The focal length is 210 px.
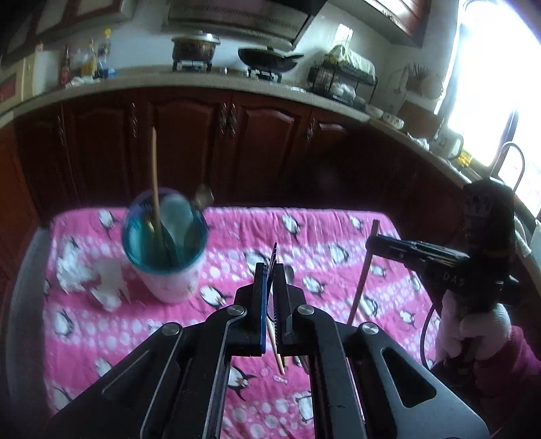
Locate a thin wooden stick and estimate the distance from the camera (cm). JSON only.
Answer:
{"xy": [155, 182], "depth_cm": 25.9}

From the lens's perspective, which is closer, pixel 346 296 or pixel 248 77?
pixel 346 296

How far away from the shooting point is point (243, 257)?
0.40 m

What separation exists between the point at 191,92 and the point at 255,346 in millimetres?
901

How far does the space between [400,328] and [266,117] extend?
939 millimetres

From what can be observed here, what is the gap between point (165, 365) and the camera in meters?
0.05

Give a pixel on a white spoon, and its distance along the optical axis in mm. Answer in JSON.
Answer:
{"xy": [176, 216], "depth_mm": 288}

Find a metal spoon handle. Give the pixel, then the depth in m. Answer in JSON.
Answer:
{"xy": [203, 198], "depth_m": 0.266}

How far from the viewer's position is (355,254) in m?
0.47

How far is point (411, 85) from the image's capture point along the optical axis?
108.5cm

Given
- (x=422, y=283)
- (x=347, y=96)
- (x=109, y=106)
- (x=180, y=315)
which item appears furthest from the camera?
(x=347, y=96)

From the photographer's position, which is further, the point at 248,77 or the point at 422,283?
the point at 248,77

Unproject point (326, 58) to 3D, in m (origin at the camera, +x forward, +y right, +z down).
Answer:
(1.111, 0.420, -1.159)

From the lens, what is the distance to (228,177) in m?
1.03

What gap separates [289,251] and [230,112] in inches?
27.04

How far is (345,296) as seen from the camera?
0.38m

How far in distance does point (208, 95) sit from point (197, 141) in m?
0.22

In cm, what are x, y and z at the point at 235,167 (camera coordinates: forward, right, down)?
(101.0, -15.9, -26.8)

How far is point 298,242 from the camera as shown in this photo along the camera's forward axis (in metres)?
0.44

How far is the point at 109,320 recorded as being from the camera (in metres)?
0.23
